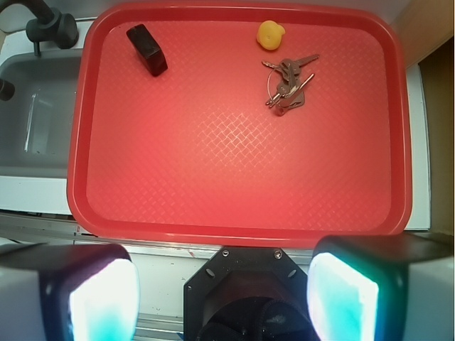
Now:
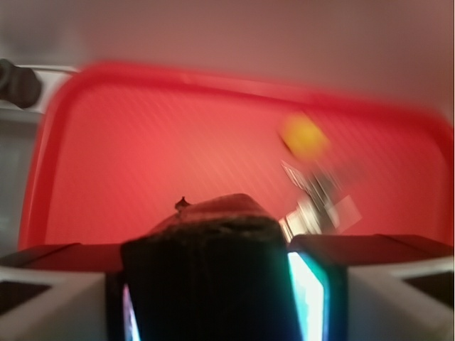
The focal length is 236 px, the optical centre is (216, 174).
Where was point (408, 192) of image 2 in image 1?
[358, 70]
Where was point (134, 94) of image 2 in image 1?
[147, 24]
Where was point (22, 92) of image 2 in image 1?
[67, 29]
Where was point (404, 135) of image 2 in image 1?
[349, 31]
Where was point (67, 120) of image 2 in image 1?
[101, 47]
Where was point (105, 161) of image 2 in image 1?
[131, 72]
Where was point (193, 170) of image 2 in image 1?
[195, 69]
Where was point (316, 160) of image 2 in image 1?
[284, 53]
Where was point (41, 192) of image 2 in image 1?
[86, 98]
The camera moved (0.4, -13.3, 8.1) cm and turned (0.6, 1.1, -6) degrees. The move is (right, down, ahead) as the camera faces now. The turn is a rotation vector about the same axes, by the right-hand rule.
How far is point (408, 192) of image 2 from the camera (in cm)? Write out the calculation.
Same point in image 1: (358, 70)
Lens distortion: too large to triangulate
Estimated depth ≈ 22.2 cm
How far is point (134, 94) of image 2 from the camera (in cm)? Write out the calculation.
Same point in image 1: (147, 24)
Lens distortion: too large to triangulate
Estimated depth ≈ 23.1 cm
